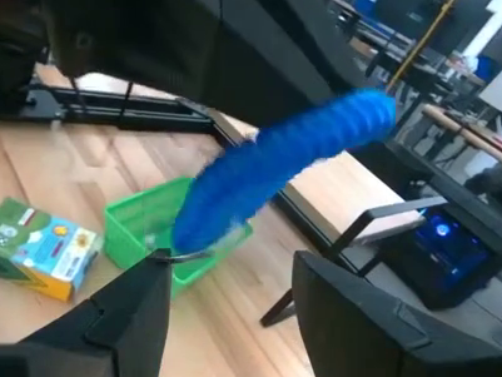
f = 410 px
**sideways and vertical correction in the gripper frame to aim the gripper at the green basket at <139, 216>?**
Left by 83 mm, down by 128 mm.

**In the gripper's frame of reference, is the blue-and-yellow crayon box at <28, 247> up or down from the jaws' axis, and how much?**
Down by 116 mm.

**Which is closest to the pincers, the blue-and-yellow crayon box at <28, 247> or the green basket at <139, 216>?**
The blue-and-yellow crayon box.

